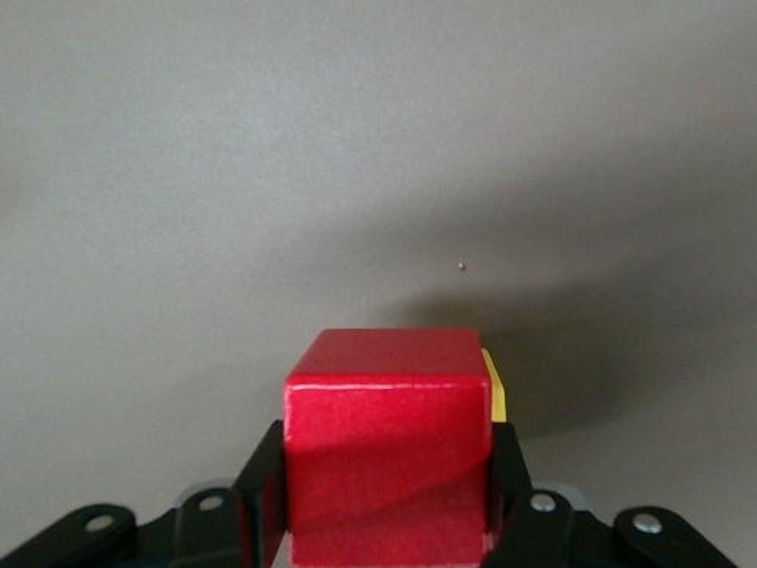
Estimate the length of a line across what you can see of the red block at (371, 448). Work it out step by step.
Actual size ~ 5.0 cm
Edge pixels: (285, 448), (490, 448)
Size in pixels = 490 - 285 = 205 px
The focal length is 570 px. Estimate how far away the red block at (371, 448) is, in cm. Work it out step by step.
Depth = focal length * actual size / size in pixels = 570 * 5.0 / 205 = 13.9 cm
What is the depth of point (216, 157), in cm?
25.1
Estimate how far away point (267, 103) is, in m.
0.248
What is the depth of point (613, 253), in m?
0.261
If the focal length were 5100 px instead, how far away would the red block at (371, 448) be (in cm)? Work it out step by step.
Depth = focal length * actual size / size in pixels = 5100 * 5.0 / 205 = 124.4 cm
